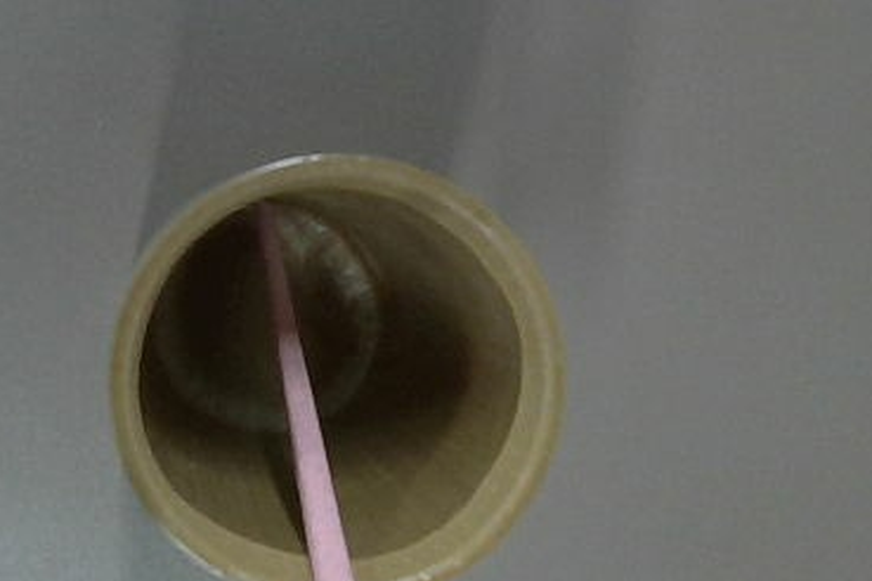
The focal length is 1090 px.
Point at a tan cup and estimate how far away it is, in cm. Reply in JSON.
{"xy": [395, 369], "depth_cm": 29.5}
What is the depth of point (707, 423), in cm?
34.0
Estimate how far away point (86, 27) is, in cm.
30.6
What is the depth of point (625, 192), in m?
0.331
